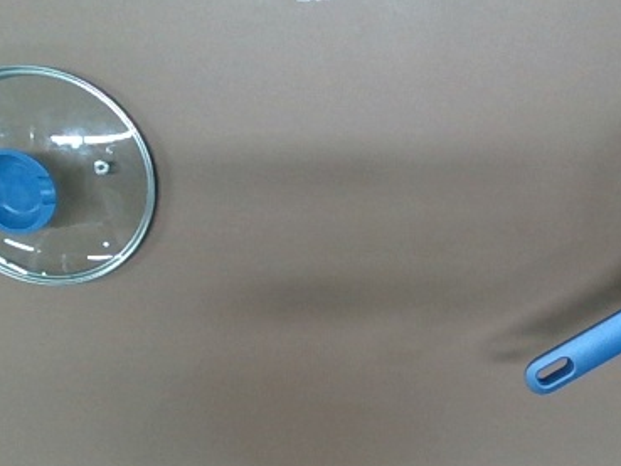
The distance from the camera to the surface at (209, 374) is 57.7 cm.
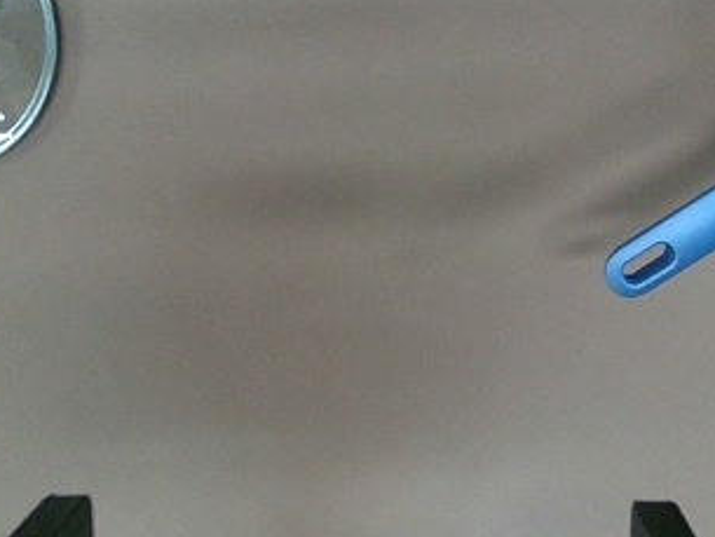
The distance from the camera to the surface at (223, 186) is 53.4 cm.
